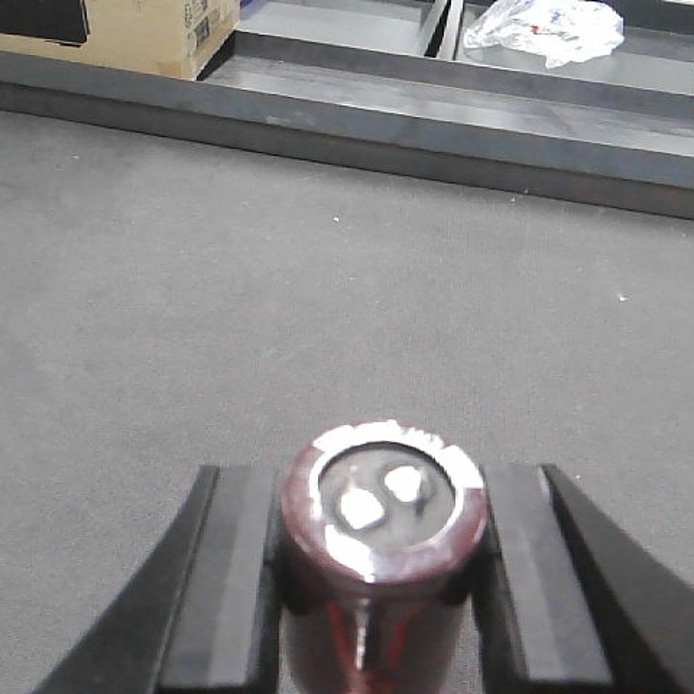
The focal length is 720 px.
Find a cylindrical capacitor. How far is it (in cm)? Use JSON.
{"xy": [382, 499], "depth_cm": 10.1}
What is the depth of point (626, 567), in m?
0.09
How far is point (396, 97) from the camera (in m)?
1.03
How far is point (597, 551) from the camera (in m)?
0.09
